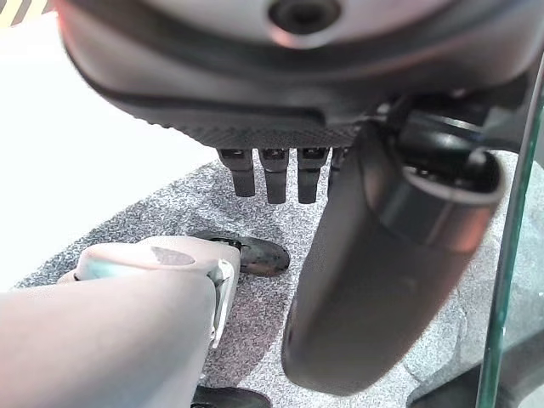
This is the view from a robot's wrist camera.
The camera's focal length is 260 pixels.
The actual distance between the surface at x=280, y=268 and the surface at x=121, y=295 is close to 38.7 cm.
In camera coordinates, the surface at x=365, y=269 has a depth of 6.6 cm.
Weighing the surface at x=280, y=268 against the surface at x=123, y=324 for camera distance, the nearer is the surface at x=123, y=324.
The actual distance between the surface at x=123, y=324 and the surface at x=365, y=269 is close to 9.2 cm.
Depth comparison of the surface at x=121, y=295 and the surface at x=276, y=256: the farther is the surface at x=276, y=256.
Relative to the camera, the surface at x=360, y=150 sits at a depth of 6.5 cm.
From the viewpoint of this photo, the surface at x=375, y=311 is 7.2 cm away.
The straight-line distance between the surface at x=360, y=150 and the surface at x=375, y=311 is 4.4 cm.
